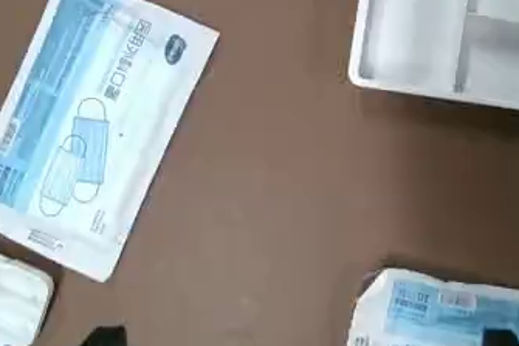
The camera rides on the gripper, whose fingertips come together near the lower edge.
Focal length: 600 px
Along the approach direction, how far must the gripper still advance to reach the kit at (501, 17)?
38.7 centimeters

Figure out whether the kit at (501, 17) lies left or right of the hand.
right

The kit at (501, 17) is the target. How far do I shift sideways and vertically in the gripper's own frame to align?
right: 14.2 centimeters, up: 11.1 centimeters

